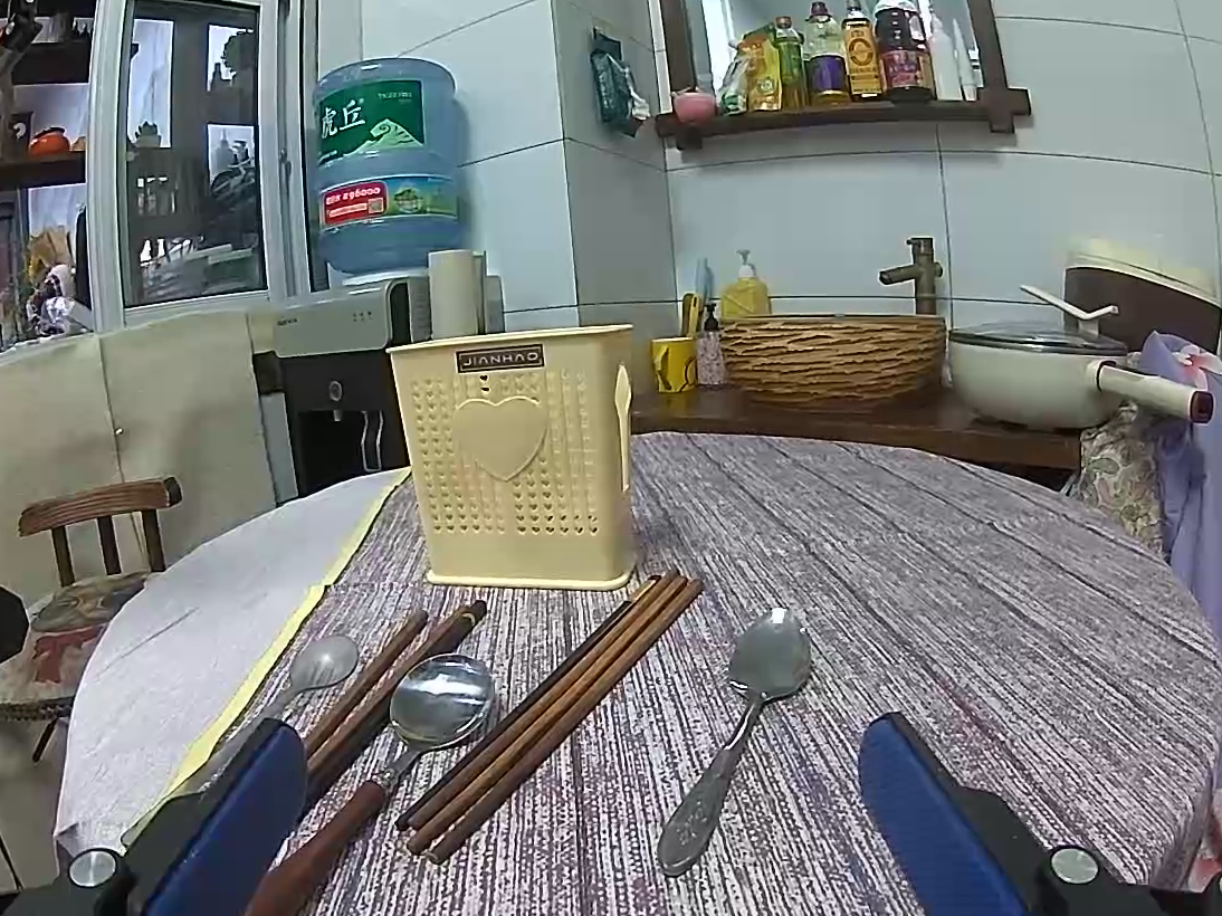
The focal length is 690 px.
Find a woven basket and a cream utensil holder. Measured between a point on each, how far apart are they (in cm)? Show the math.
Woven basket: pixel (884, 355), depth ≈ 89.0 cm
Cream utensil holder: pixel (517, 426), depth ≈ 39.3 cm
Offset in the image plane ≈ 50.4 cm
Depth offset = 89.0 - 39.3 = 49.7 cm
Distance = √(offset in the image plane² + depth offset²) = √(50.4² + 49.7²) = 70.8 cm
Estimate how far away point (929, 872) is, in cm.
7.9
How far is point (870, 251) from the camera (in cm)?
118.6
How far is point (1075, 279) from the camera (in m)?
0.862
